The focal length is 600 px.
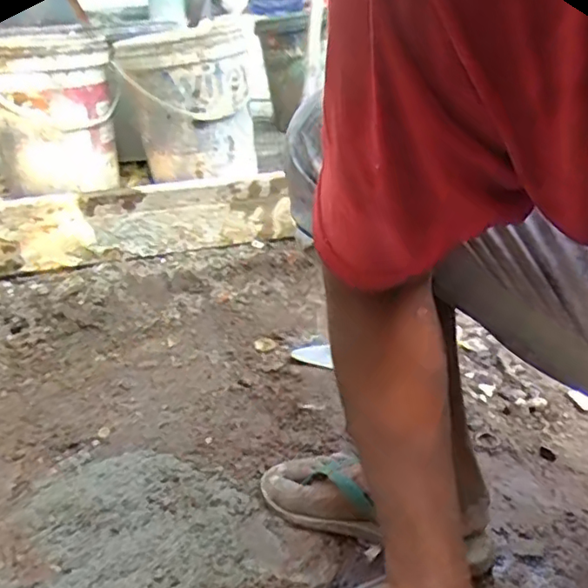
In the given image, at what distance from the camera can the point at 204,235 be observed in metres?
1.164

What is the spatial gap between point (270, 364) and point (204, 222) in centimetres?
31.3

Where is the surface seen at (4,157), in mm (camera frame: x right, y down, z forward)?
(-681, -321, 1421)

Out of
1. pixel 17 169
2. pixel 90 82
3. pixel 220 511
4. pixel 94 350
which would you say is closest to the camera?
pixel 220 511

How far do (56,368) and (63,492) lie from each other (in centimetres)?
32.1

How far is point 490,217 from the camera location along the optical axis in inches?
12.98

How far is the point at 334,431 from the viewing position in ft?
2.804

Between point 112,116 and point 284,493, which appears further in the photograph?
point 112,116

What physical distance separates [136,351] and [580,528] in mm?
721

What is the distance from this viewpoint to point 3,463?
81.3 cm

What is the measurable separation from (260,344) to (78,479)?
39.4 cm

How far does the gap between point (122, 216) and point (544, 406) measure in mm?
796

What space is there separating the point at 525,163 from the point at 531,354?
0.306 metres

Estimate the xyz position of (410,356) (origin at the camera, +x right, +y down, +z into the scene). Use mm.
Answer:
(86, 46, 443)

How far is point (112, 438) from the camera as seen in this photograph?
86.3 centimetres

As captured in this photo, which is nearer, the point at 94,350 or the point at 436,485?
the point at 436,485

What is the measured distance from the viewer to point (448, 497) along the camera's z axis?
0.438 metres

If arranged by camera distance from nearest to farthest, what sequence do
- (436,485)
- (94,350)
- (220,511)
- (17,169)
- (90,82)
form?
(436,485)
(220,511)
(94,350)
(90,82)
(17,169)

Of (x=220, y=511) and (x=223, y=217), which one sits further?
(x=223, y=217)

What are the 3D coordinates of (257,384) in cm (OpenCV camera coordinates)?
(-6.1, 14.8, 99.0)

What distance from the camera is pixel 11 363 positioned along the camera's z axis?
1.022 metres

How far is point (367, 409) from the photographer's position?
0.438 metres

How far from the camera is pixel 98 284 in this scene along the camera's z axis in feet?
3.635
